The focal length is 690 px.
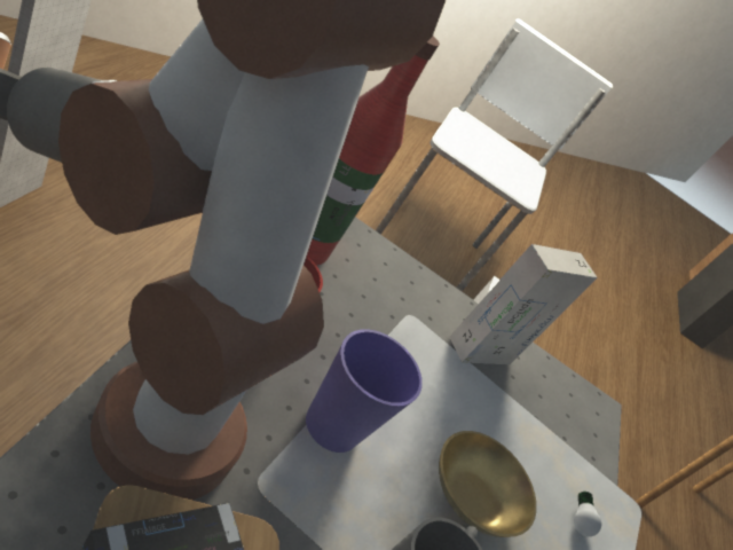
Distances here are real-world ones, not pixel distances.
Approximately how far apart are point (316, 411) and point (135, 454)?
0.590 ft

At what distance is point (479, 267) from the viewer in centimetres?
255.5

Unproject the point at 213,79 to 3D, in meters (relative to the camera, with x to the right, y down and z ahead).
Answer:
(-0.086, -0.110, 0.387)

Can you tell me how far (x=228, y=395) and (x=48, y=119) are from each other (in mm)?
236

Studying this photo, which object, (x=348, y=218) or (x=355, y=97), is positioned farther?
(x=348, y=218)

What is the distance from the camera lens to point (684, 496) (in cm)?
245.8

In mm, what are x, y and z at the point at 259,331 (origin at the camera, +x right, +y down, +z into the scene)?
(-71, 38, 458)

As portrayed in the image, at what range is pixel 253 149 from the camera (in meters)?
0.391

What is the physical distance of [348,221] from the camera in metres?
0.814

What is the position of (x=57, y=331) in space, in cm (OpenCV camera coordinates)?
(-75.1, 13.8, 167.4)

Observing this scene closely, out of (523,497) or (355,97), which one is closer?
(355,97)

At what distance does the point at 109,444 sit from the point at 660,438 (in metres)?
2.544

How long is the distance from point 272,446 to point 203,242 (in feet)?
0.873

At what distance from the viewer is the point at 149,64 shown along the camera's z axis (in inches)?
105.99

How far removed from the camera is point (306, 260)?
2.392ft

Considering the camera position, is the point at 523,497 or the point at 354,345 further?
the point at 523,497

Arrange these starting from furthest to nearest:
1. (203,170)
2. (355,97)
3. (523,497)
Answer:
(523,497)
(203,170)
(355,97)

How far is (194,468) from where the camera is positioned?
1.782 feet

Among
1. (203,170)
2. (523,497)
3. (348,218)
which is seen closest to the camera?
(203,170)

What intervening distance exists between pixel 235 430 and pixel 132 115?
0.291 metres

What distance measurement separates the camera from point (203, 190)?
450mm

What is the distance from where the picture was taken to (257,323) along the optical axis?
18.04 inches

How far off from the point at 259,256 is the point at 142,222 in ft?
0.250
